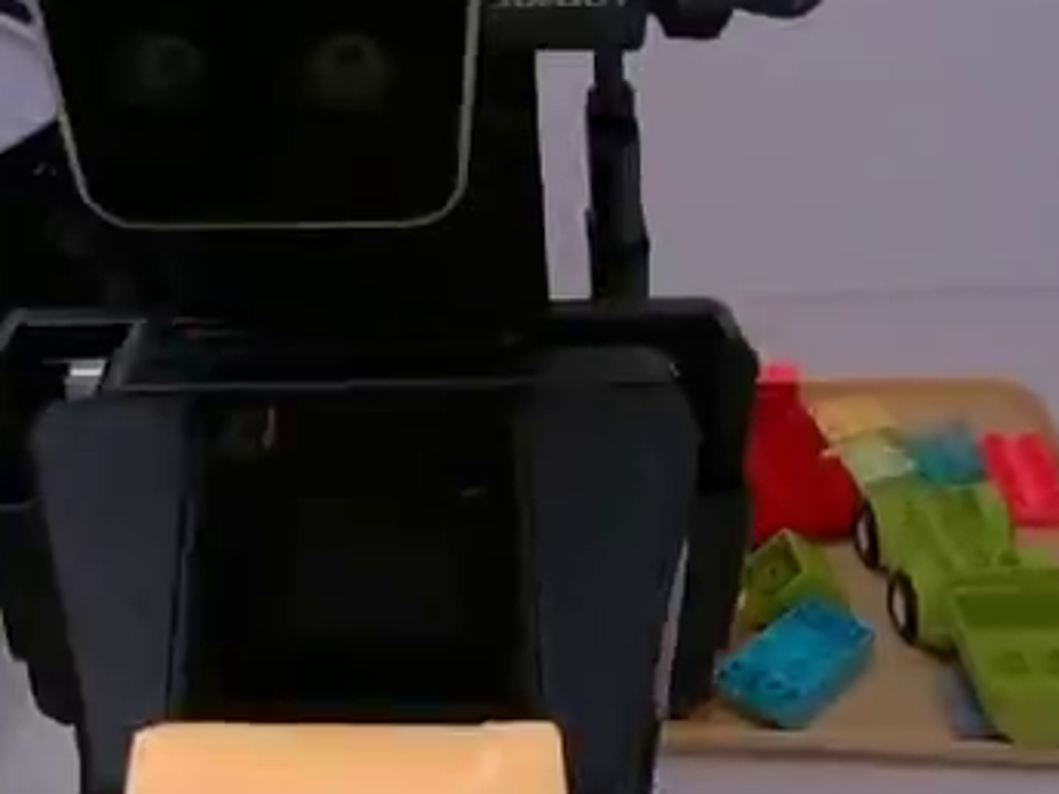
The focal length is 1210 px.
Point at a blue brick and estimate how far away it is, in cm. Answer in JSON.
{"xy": [783, 678], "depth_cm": 46.7}
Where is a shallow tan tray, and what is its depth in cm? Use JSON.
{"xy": [891, 715], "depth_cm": 46.7}
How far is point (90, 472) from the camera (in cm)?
13.4
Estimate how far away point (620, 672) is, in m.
0.116
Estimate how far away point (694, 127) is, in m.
0.739
